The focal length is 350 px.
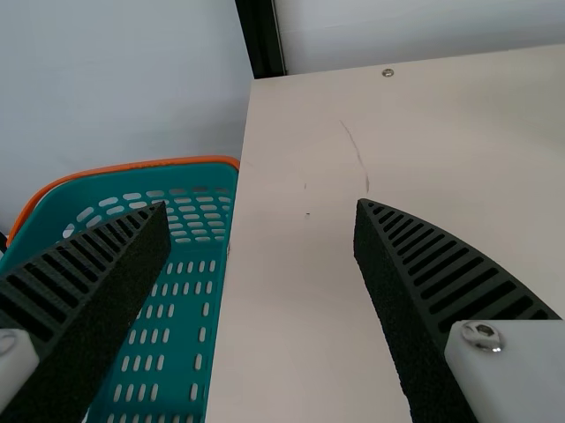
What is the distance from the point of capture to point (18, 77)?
0.511 m

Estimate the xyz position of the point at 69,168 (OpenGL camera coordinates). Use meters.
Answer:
(-0.421, 0.074, -0.674)

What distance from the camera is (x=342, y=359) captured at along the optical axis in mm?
239

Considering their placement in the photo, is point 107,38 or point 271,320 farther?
point 107,38

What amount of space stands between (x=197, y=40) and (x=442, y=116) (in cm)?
32.8

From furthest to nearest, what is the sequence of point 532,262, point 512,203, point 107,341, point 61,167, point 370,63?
point 61,167 → point 370,63 → point 512,203 → point 532,262 → point 107,341

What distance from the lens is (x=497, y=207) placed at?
0.947 ft

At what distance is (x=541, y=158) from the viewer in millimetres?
311

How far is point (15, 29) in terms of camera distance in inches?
17.92

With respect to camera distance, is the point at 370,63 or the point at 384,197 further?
the point at 370,63

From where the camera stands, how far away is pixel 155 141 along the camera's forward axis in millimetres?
614

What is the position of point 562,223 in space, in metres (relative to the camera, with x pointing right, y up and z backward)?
(0.224, -0.014, -0.272)

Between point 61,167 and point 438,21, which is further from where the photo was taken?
point 61,167

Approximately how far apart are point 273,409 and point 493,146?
0.986ft

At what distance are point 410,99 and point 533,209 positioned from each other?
17.1cm

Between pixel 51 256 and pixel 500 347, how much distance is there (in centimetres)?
10.5

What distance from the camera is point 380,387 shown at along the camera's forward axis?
0.225 m

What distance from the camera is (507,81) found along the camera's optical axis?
1.239ft

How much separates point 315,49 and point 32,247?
0.430 m

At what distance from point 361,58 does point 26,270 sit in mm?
478

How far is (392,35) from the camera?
44.7cm

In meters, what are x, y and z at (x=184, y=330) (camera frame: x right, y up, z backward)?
(-0.144, -0.183, -0.502)

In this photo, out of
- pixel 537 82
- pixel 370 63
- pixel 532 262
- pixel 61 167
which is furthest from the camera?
pixel 61 167
